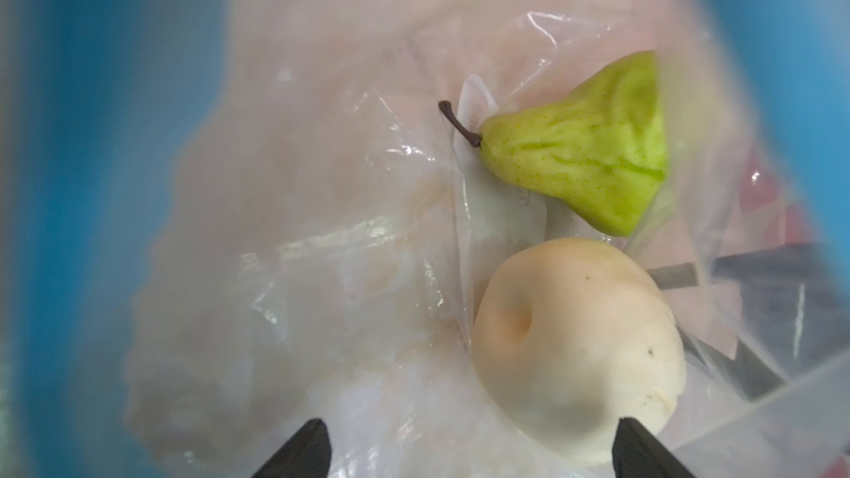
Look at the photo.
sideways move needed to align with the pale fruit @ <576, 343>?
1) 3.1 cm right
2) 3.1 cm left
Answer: 1
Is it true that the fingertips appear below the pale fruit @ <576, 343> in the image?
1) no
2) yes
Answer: 2
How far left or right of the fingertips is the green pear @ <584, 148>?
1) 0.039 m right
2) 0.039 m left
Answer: 1
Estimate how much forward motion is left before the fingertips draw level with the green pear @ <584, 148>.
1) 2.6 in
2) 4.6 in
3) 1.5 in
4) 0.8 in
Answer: 1
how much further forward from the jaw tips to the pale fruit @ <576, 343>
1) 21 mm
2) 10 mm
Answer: 1
